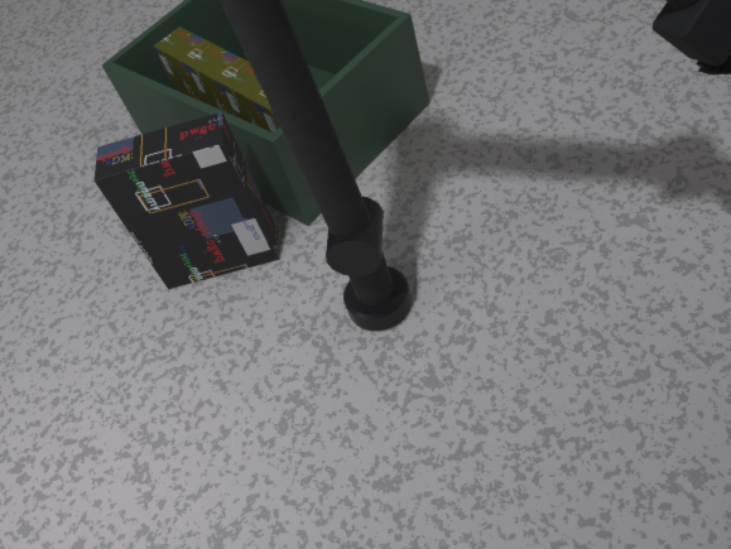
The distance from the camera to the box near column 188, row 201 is one thousand fifty-eight millimetres.
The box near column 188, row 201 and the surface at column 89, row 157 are four hundred sixty-three millimetres apart.
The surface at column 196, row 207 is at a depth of one thousand sixty-nine millimetres.
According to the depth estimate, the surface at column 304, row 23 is one thousand three hundred fifty-four millimetres from the camera.
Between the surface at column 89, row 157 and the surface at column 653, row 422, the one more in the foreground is the surface at column 653, row 422.
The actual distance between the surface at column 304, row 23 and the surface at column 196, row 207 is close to four hundred fifty-five millimetres.
